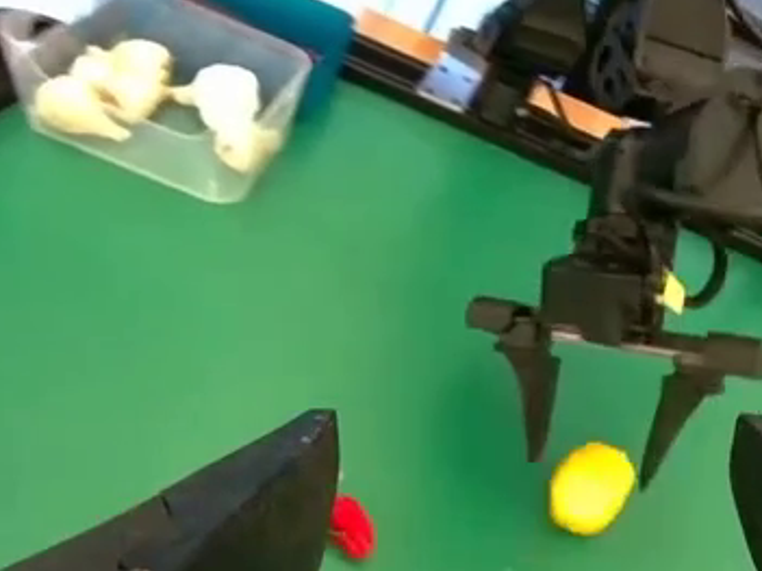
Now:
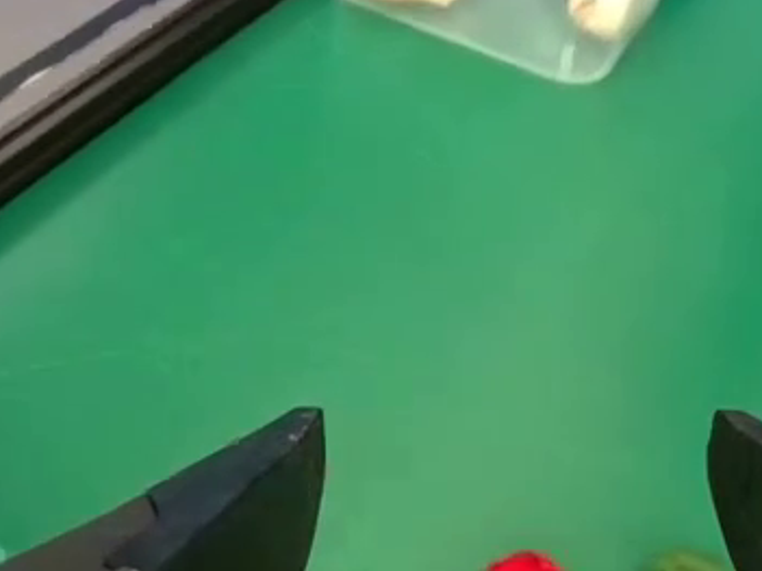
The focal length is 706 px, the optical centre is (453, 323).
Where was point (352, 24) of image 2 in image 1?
[43, 151]
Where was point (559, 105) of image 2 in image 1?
[208, 218]
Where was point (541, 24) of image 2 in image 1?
[195, 158]
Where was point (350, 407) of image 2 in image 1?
[51, 434]
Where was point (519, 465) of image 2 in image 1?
[172, 461]
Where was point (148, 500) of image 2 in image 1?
on the gripper
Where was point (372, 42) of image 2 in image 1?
[60, 165]
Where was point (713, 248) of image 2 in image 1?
[307, 317]
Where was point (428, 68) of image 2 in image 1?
[108, 188]
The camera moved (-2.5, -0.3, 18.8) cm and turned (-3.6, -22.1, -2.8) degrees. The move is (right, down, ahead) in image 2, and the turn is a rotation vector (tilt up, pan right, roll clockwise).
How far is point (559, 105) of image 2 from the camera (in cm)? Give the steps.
In image 1: (208, 218)
Lens distortion: small
With the camera's turn undone = (208, 218) rotated by (3.6, 22.1, 2.8) degrees = (495, 174)
Disparity in y = 174 − 105 = 69 px
Pixels from centre = 174 − 323 = -149 px
Depth = (focal length × move down − pixels from centre × move ahead) ÷ disparity = (706 × (-0.3) − (-149) × 18.8) ÷ 69 = (-211.8 − (-2801.2)) ÷ 69 = 2589.4 ÷ 69 = 37.5 cm
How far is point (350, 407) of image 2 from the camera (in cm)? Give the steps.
In image 1: (51, 434)
Lens distortion: small
With the camera's turn undone = (51, 434) rotated by (3.6, 22.1, 2.8) degrees = (358, 367)
Disparity in y = 367 − 407 = -40 px
Pixels from centre = 367 − 323 = 44 px
Depth = (focal length × move down − pixels from centre × move ahead) ÷ disparity = (706 × (-0.3) − 44 × 18.8) ÷ (-40) = (-211.8 − 827.2) ÷ (-40) = -1039 ÷ (-40) = 26.0 cm
